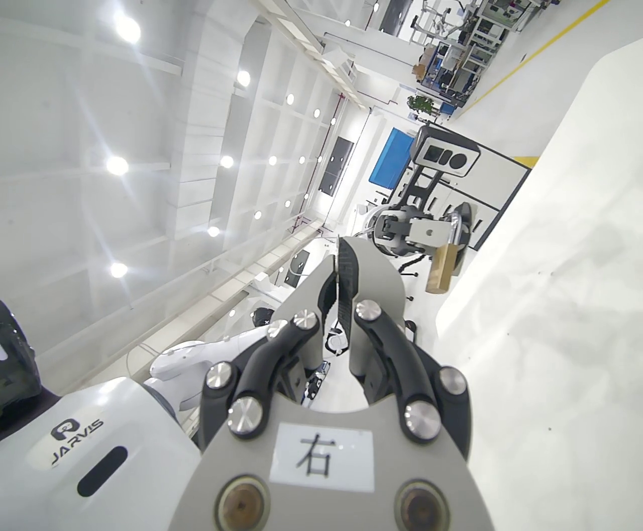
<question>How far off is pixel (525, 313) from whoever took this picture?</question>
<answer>0.3 m</answer>
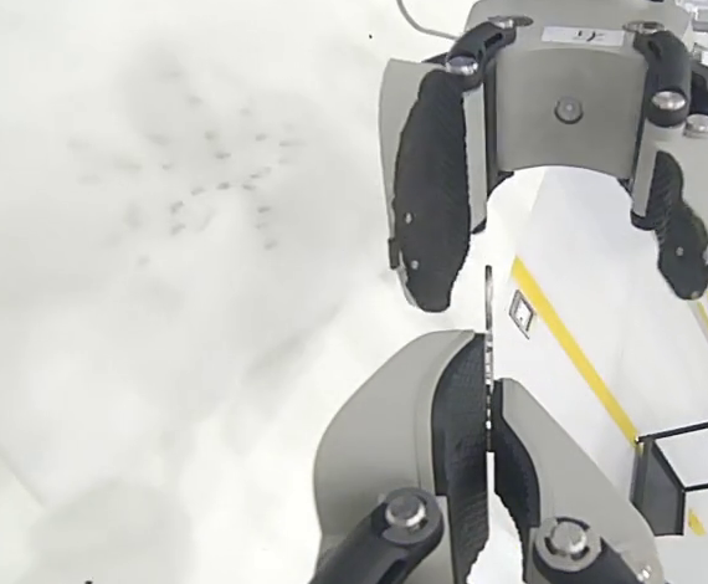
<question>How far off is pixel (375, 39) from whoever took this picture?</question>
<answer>0.5 m</answer>
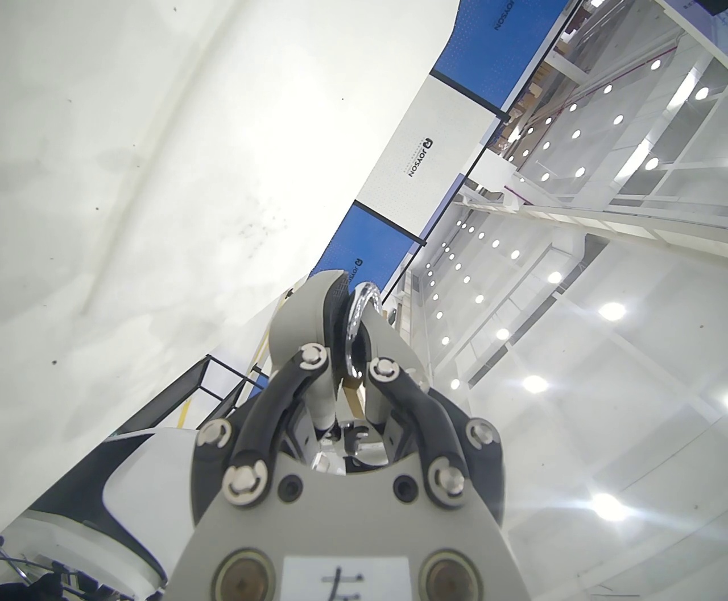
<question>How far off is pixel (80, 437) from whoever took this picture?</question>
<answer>0.2 m</answer>
